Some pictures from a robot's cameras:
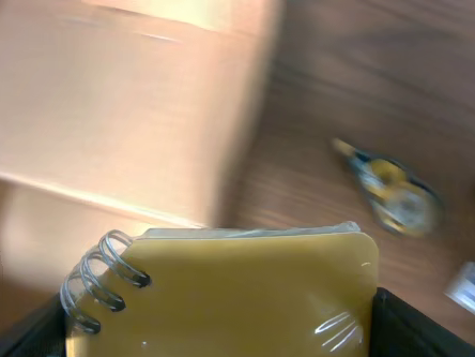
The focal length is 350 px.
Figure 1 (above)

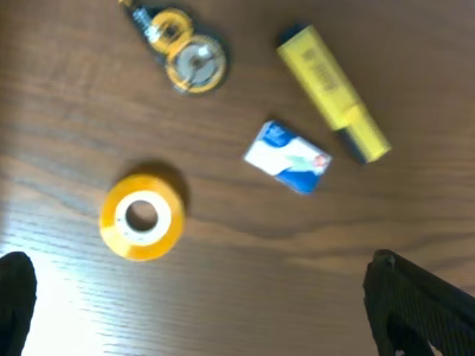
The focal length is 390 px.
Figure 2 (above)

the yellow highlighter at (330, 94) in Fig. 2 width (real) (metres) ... 0.029
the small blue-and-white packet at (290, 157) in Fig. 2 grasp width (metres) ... 0.034
